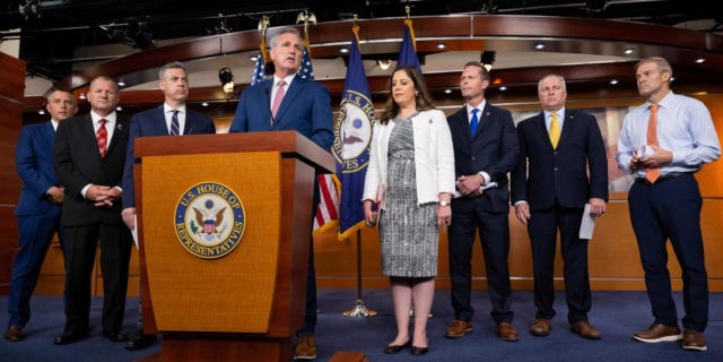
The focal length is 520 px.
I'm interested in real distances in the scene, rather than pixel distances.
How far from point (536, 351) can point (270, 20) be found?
20.5 feet

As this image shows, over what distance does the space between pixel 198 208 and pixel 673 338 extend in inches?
109

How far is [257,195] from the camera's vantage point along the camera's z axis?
5.65ft

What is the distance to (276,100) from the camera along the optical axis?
101 inches

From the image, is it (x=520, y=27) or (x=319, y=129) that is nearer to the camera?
(x=319, y=129)

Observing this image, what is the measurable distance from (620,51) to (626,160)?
2508 mm

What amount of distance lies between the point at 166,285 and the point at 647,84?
2843 millimetres

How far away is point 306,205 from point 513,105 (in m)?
5.35

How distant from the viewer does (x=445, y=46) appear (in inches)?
203

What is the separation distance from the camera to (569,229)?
129 inches

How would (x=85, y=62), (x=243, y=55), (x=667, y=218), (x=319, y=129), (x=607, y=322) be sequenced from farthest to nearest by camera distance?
(x=85, y=62), (x=243, y=55), (x=607, y=322), (x=667, y=218), (x=319, y=129)

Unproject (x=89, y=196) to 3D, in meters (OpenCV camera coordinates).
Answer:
(-1.61, 0.09, 3.06)

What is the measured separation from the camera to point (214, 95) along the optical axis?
6.89 metres

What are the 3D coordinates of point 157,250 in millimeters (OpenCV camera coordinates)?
(-701, 239, 1780)

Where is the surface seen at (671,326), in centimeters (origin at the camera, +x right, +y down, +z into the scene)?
(180, 84, 301)

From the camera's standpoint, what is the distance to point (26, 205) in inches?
136

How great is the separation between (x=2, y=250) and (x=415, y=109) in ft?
17.7

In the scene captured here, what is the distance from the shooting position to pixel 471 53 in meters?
7.59

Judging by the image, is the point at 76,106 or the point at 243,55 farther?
the point at 243,55

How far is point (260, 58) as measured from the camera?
185 inches

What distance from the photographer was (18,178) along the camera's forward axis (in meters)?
5.90

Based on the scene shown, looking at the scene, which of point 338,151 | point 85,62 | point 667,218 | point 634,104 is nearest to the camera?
point 667,218

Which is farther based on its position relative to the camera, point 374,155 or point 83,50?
point 83,50
